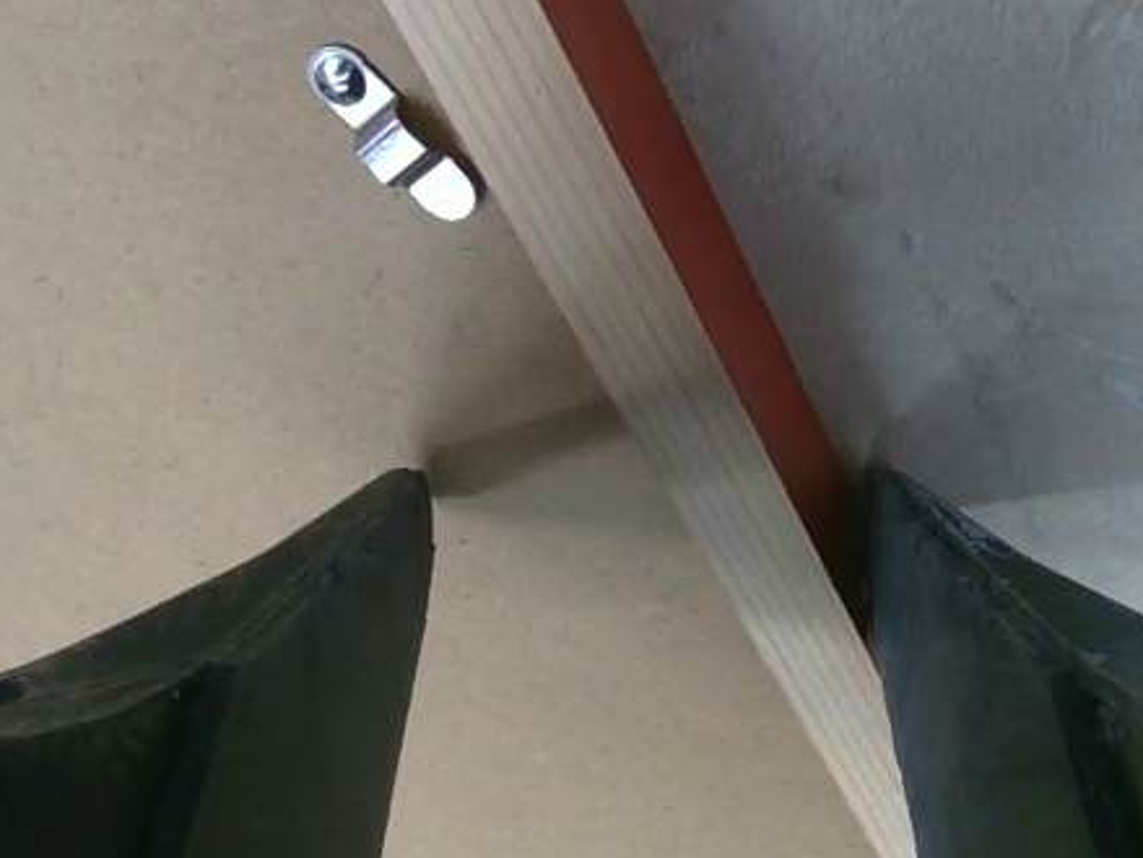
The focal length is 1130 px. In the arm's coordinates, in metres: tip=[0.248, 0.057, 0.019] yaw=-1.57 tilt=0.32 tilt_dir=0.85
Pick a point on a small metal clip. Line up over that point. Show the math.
Small metal clip: at (349, 84)
Where the gripper would land: (657, 460)
Offset right in the image ≈ -0.037 m
Offset up in the image ≈ 0.052 m
Image right, in the arm's axes = (cos(yaw), sin(yaw)) = (cos(-1.57), sin(-1.57)) = (0.001, -1.000)
Image up, in the arm's axes = (-sin(yaw), cos(yaw)) = (1.000, 0.001)
Move = offset right · image right + offset up · image up = -0.037 · (0.001, -1.000) + 0.052 · (1.000, 0.001) = (0.052, 0.037) m
Target = tip + move = (0.248, 0.057) + (0.052, 0.037) = (0.300, 0.094) m
Distance to move = √(0.052² + 0.037²) = 0.064 m
Lined up already (within 0.02 m)? 0.064 ≥ 0.02, so no
